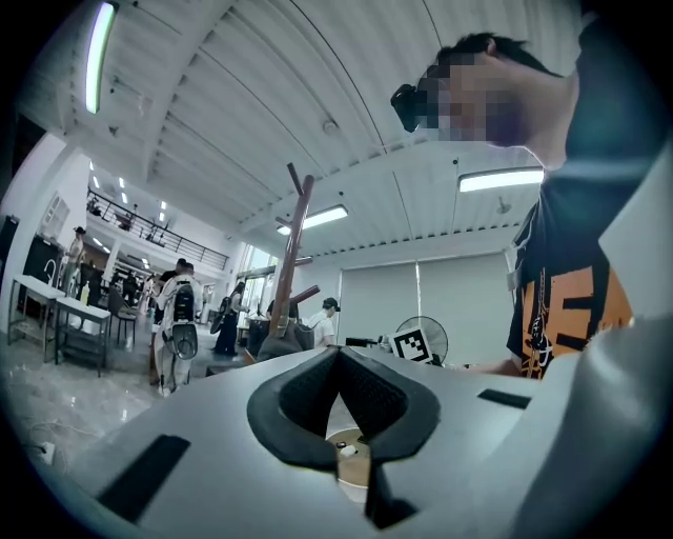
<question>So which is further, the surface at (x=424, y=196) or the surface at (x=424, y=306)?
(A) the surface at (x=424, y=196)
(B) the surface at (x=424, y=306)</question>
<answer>(B) the surface at (x=424, y=306)</answer>
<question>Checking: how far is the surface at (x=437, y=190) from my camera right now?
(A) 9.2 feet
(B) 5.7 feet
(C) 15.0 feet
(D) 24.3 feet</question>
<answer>(B) 5.7 feet</answer>
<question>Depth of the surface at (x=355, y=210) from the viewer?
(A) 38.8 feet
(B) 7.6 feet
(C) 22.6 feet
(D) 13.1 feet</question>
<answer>(B) 7.6 feet</answer>
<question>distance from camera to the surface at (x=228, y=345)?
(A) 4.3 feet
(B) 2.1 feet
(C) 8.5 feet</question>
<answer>(C) 8.5 feet</answer>
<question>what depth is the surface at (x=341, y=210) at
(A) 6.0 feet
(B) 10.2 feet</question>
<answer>(A) 6.0 feet</answer>
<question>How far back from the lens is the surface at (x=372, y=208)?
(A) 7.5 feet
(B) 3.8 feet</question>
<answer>(A) 7.5 feet</answer>
